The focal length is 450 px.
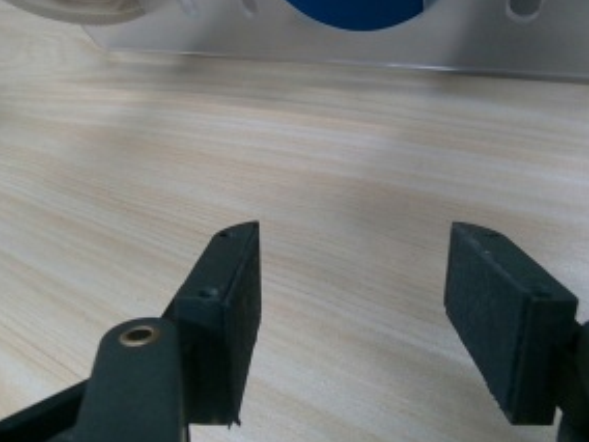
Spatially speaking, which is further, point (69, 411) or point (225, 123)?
point (225, 123)

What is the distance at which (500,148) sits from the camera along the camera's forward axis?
0.16 meters

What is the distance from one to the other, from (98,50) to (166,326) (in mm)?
296

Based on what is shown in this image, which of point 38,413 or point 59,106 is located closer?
point 38,413

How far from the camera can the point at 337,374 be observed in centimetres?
13.8

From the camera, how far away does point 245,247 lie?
9.2 centimetres

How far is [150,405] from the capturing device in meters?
0.06

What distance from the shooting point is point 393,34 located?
18.1cm

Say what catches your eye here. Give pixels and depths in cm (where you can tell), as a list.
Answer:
- blue shoe [351, 1]: 15.0 cm
- stand [374, 38]

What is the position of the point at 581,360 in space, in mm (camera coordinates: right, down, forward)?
(43, 21, 65)

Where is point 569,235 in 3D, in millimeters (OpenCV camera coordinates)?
(84, 4, 133)

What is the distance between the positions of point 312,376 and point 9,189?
0.22 m

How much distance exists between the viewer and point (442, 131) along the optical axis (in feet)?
0.56

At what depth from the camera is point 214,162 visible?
0.21 m

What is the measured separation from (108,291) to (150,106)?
110 millimetres

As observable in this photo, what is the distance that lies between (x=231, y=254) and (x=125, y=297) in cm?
11.6

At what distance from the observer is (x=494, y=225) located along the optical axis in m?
0.14

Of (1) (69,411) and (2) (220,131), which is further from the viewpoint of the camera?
(2) (220,131)
